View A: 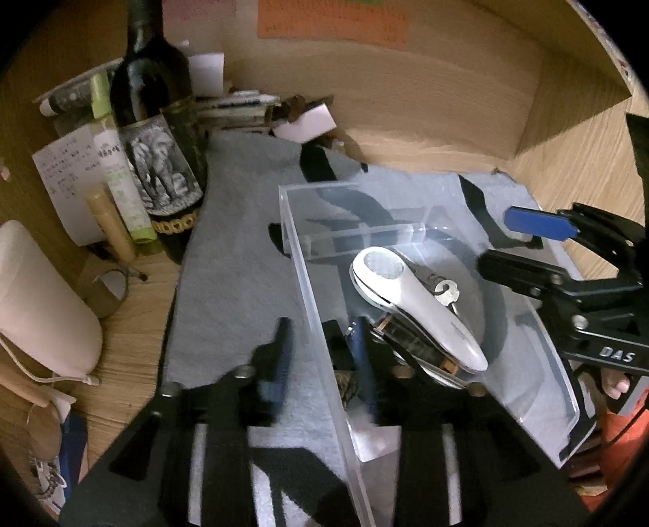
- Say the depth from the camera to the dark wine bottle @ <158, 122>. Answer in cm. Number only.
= 12.8
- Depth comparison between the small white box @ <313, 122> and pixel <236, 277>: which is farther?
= small white box @ <313, 122>
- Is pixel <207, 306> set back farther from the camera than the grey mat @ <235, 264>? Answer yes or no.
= no
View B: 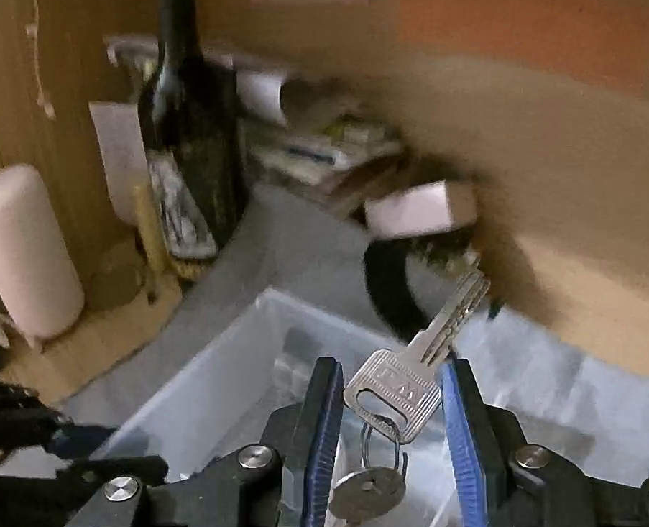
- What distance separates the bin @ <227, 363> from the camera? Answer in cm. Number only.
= 26.9
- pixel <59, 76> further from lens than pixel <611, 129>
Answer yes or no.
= yes
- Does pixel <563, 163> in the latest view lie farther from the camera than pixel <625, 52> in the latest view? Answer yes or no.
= yes
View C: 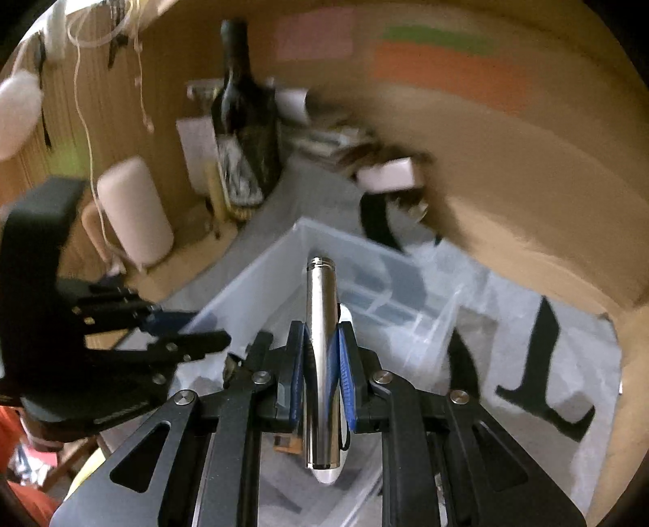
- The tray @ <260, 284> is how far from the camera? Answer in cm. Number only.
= 21.7
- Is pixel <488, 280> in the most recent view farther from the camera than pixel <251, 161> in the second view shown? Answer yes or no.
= no
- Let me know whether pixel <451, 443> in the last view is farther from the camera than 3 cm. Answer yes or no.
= yes
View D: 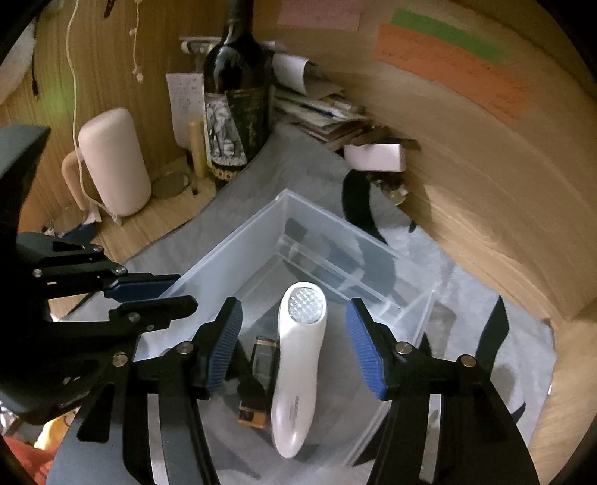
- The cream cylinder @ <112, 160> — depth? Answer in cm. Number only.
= 21.0
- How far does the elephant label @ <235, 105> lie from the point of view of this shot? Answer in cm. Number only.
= 19.1
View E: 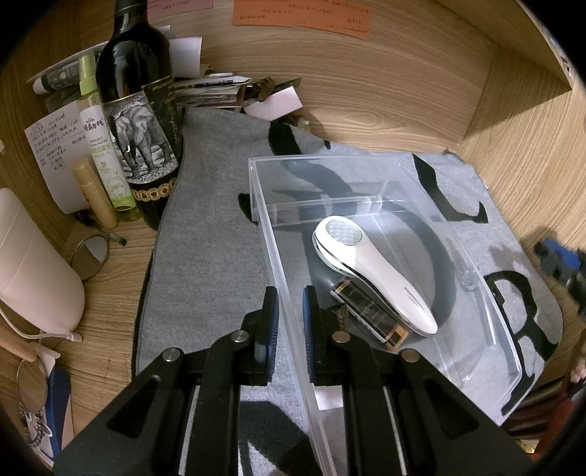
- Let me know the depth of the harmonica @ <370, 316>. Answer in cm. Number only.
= 17.2
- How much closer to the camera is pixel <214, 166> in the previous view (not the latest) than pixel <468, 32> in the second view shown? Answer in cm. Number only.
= 4.6
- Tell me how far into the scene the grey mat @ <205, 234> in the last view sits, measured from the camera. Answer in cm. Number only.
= 22.4
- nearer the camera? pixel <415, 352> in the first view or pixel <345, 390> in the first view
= pixel <345, 390> in the first view
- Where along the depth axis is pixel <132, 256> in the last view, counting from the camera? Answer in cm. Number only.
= 20.8
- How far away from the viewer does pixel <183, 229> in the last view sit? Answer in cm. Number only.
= 22.1
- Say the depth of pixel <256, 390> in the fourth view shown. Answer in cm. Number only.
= 15.6
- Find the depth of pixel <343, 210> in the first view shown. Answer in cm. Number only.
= 23.3
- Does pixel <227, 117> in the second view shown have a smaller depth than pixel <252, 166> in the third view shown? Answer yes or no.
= no
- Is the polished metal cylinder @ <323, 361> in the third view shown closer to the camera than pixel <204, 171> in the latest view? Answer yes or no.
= yes
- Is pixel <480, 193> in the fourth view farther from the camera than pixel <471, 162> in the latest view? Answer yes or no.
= no
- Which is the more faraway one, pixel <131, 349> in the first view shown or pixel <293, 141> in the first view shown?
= pixel <293, 141> in the first view shown
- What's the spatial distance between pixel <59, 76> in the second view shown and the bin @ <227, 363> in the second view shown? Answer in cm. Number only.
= 33.1
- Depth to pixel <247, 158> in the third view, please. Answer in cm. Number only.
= 24.6
